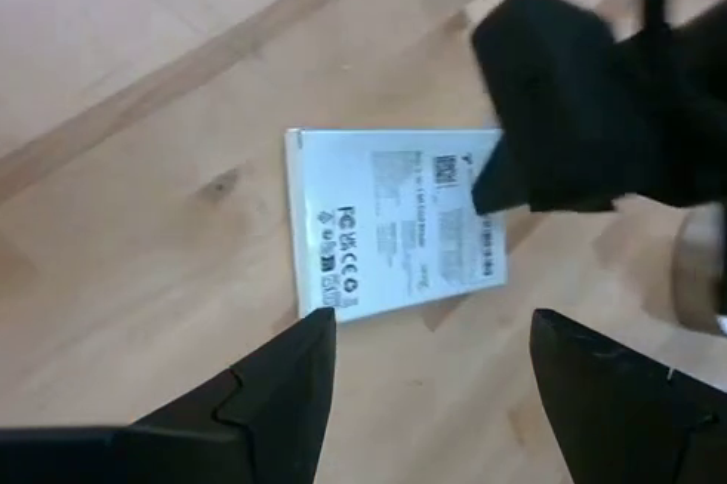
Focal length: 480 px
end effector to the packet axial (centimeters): 12
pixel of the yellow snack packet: not visible
